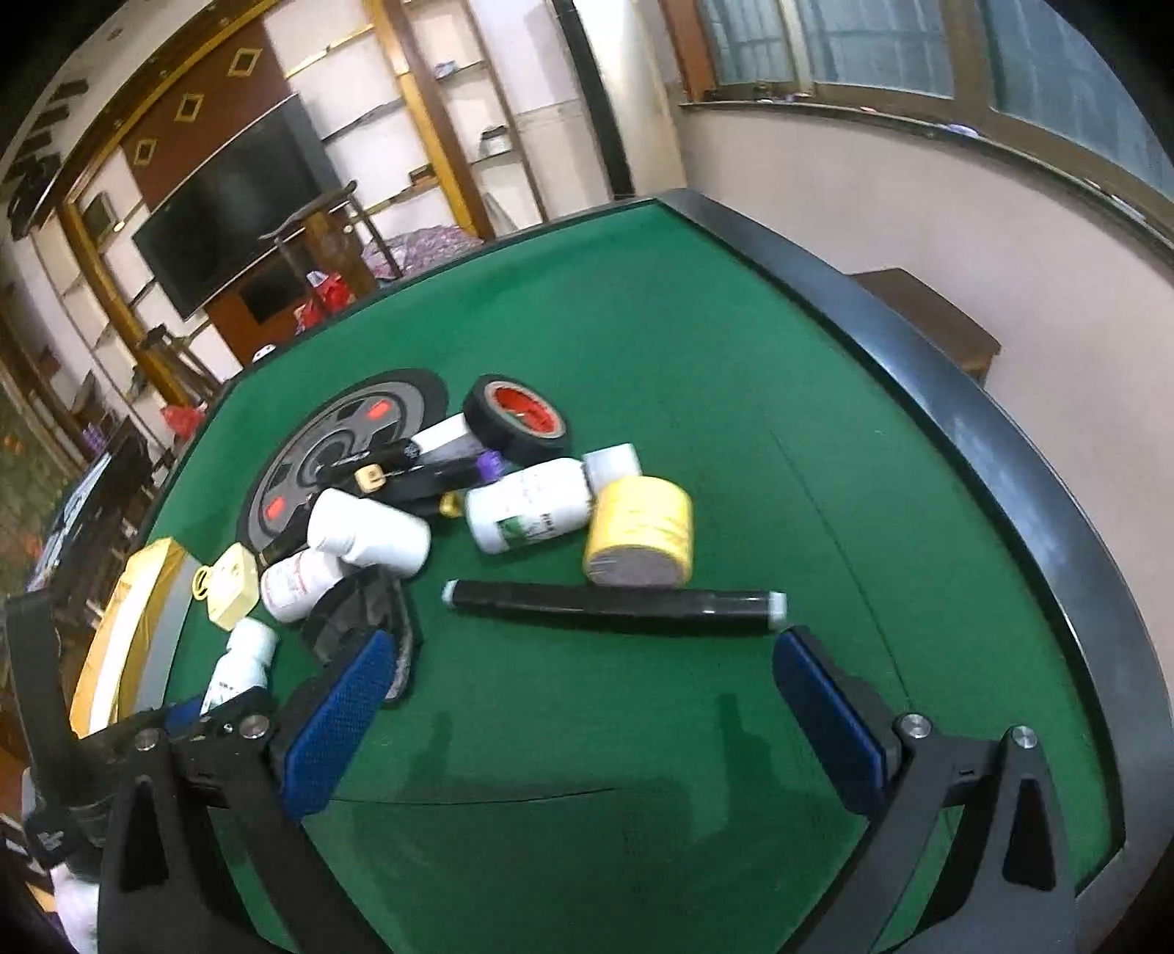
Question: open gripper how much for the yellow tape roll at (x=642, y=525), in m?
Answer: 0.038m

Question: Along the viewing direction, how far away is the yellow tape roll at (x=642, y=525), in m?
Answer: 0.161m

